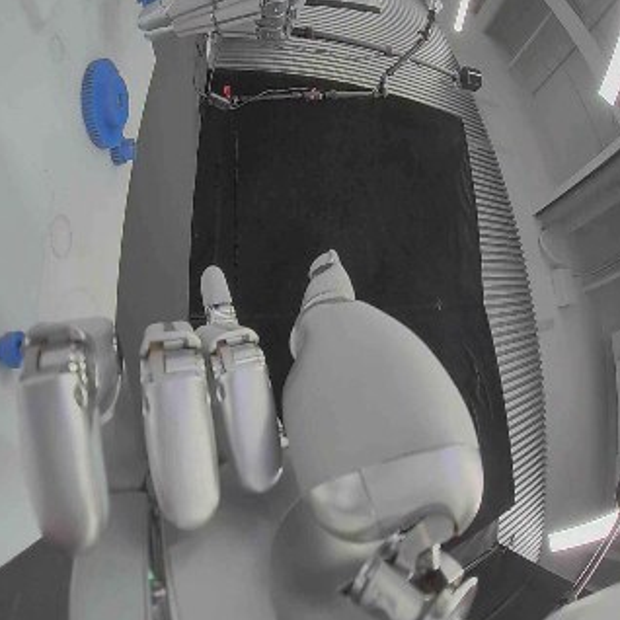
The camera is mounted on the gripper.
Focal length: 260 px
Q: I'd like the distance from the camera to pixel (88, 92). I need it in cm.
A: 12.6 centimeters
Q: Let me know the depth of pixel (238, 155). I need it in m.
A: 0.980 meters
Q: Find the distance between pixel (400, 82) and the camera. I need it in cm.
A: 127.7 centimeters
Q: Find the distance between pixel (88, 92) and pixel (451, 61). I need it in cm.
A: 244.4 centimeters
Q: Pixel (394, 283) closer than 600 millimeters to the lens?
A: no
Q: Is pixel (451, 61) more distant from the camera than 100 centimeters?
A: yes
